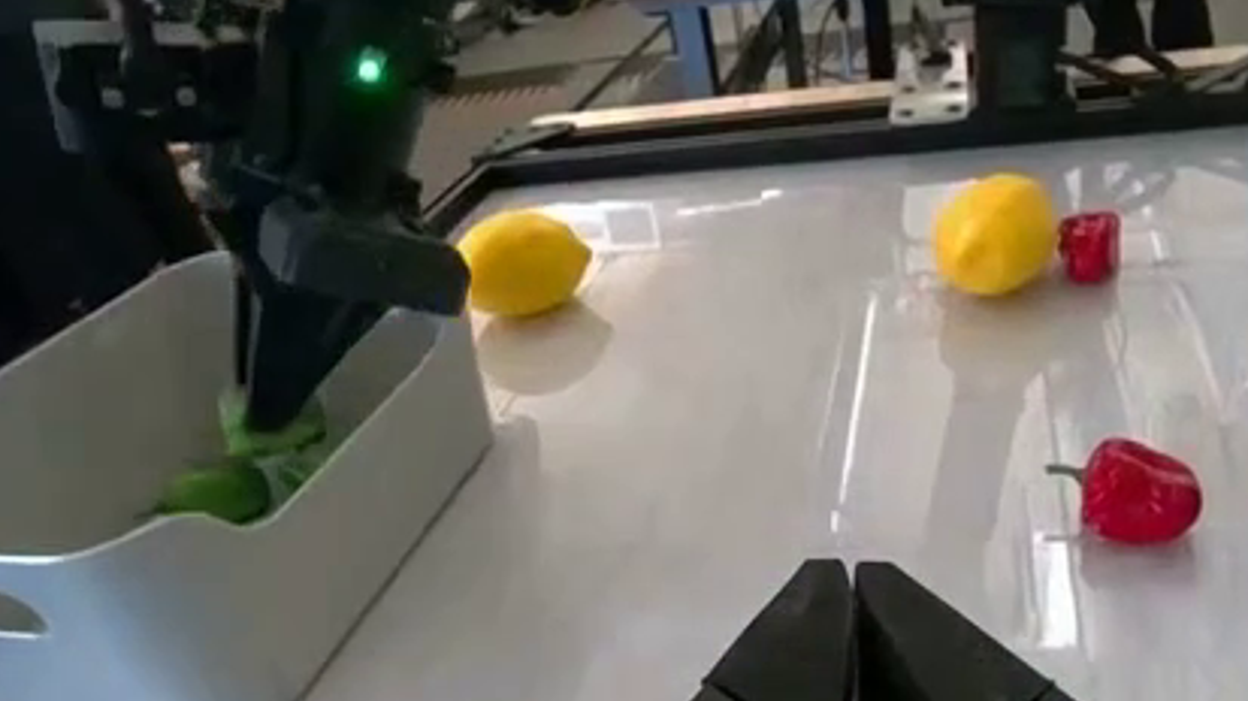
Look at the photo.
> To get to the yellow fruit seen at (998, 219), must the white basket seen at (92, 623) move right or left in the picture?
right
> Looking at the frame, which way is the yellow fruit seen at (998, 219) from the white basket seen at (92, 623), up or down?
up
> In the robot's view, is the yellow fruit seen at (998, 219) narrower than 0.99 in?
nope
> Is the yellow fruit seen at (998, 219) farther from the camera than the white basket seen at (92, 623)? Answer farther if so, closer if not.
farther
